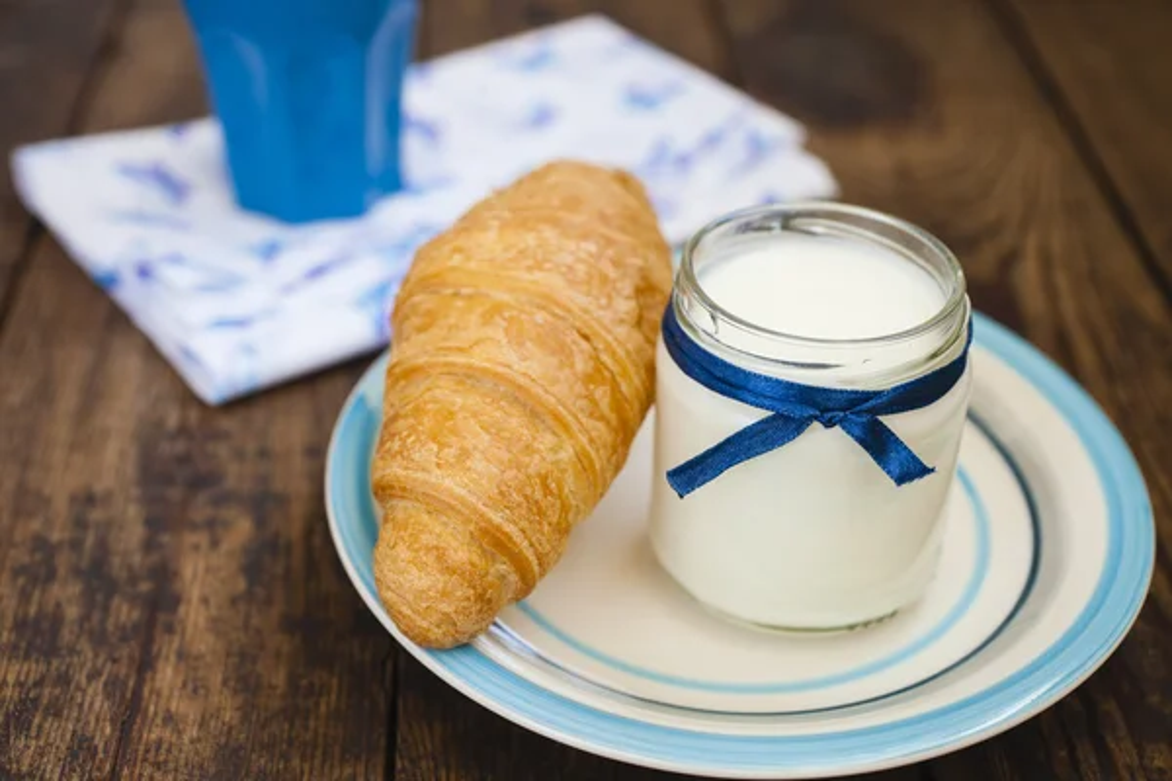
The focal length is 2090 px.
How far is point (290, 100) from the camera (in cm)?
62.9
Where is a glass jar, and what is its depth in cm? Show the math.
Position in the image: (819, 477)
Edges: (788, 625), (835, 204)
Size in the image = √((835 − 788)² + (625 − 204)²) = 424 px
True size ≈ 9.3 cm
Distance from the camera = focal length × true size ÷ size in the image = 2090 × 9.3 ÷ 424 = 45.8 cm
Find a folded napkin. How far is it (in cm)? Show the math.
Position in the image: (452, 163)
Edges: (88, 268), (792, 122)
Size in the image = √((792 − 88)² + (268 − 122)²) = 719 px
True size ≈ 23.0 cm
Distance from the camera = focal length × true size ÷ size in the image = 2090 × 23.0 ÷ 719 = 66.9 cm
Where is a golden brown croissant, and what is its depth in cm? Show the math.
Position in the image: (514, 393)
Edges: (420, 643), (592, 166)
Size in the image = √((592 − 420)² + (643 − 166)²) = 507 px
True size ≈ 11.2 cm
Distance from the camera = focal length × true size ÷ size in the image = 2090 × 11.2 ÷ 507 = 46.2 cm
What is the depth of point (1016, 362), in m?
0.540
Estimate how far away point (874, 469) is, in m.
0.445
